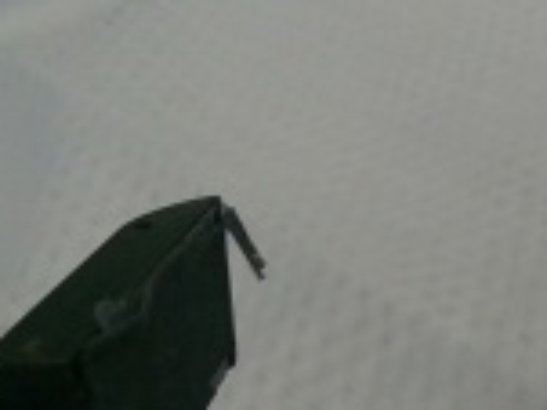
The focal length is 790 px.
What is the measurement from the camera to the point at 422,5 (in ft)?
0.889

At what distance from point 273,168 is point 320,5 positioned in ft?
0.251

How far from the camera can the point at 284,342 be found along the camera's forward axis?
0.199m

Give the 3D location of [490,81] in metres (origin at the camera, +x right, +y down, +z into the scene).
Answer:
(0.068, -0.039, 0.242)

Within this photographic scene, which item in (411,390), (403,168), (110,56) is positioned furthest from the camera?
(110,56)

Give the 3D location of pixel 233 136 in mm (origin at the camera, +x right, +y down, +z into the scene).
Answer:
(-11, -21, 249)

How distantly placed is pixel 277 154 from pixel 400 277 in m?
0.059

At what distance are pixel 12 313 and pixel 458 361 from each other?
11.6 centimetres

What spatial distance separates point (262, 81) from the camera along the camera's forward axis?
26.2 centimetres

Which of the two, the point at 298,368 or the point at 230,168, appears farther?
the point at 230,168

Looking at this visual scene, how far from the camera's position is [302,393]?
190 mm

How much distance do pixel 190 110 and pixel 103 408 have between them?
193mm

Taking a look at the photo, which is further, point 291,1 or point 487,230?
point 291,1

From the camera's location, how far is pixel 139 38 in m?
0.289

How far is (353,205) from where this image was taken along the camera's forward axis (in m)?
0.222

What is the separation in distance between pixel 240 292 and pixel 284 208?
0.028 meters

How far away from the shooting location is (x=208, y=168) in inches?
9.52

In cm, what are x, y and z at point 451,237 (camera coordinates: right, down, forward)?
(4.8, 0.9, 20.8)

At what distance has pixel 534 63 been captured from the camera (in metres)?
0.243

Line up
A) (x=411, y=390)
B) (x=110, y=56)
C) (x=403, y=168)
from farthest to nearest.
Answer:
1. (x=110, y=56)
2. (x=403, y=168)
3. (x=411, y=390)

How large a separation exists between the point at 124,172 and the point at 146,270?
0.168m

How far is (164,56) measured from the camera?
28.0cm
